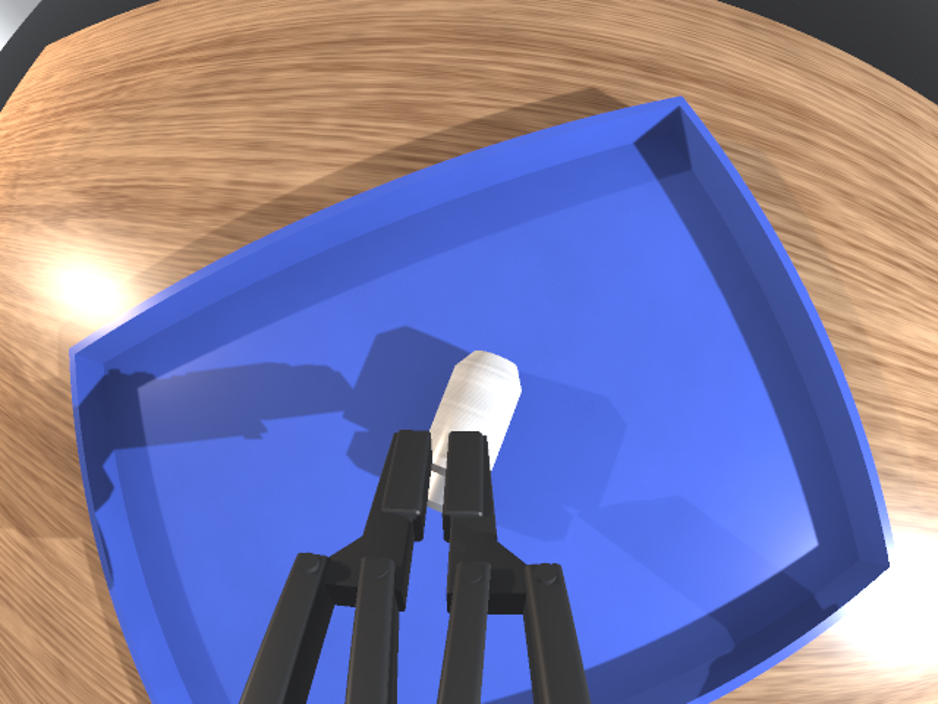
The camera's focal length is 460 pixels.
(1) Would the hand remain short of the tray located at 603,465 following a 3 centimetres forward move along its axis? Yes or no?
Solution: No
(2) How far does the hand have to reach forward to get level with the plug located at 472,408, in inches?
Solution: 0.5
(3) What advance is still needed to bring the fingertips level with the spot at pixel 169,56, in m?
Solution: 0.220
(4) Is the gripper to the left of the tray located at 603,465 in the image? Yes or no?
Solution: Yes
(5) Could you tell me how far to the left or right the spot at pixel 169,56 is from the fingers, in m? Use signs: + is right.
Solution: -0.223
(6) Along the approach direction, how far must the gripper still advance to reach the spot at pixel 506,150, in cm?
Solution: 8.2
